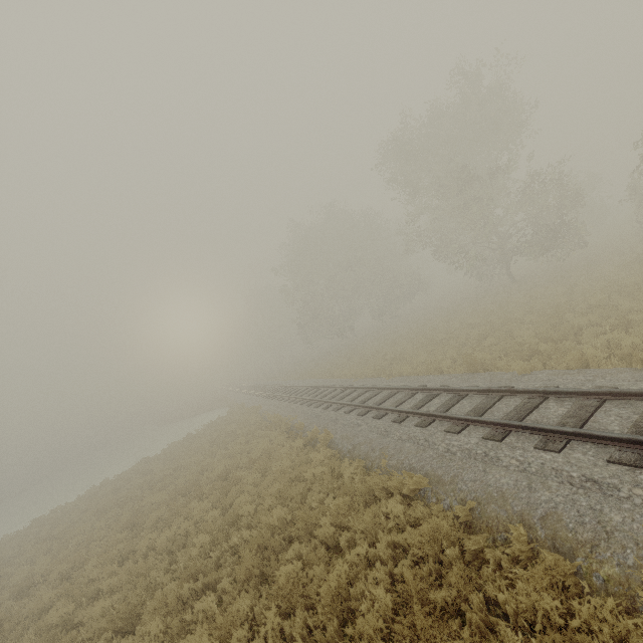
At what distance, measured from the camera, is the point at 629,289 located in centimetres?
1287

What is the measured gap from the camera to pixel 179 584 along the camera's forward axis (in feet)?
25.6

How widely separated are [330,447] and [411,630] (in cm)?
779

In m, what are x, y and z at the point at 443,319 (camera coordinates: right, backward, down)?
(9.59, -25.25, -0.12)

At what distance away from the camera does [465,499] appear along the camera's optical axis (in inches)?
248

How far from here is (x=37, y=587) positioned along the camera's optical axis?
12.3 metres

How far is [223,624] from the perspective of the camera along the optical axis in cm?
580

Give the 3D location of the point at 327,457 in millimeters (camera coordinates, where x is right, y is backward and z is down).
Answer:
(191, -11133, 4714)

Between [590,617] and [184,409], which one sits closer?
[590,617]

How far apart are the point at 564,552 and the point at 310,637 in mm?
4210

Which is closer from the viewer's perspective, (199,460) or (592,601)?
(592,601)

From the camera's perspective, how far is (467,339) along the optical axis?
61.1 ft

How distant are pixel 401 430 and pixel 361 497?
2.46 m

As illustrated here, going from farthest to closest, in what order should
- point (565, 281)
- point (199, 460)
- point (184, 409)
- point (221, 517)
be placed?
1. point (184, 409)
2. point (565, 281)
3. point (199, 460)
4. point (221, 517)

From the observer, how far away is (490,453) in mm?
6926

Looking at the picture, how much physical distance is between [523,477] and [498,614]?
7.49 feet

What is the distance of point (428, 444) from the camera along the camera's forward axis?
858 centimetres

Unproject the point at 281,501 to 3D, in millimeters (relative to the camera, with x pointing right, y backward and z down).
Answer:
(-1203, -9742, 5465)

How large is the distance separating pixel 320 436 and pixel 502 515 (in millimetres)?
7668

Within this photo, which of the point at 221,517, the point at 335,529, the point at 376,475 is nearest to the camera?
the point at 335,529

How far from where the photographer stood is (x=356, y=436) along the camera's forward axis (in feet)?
37.5

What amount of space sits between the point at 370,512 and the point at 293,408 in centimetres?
1301

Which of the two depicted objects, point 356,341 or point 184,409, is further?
point 184,409
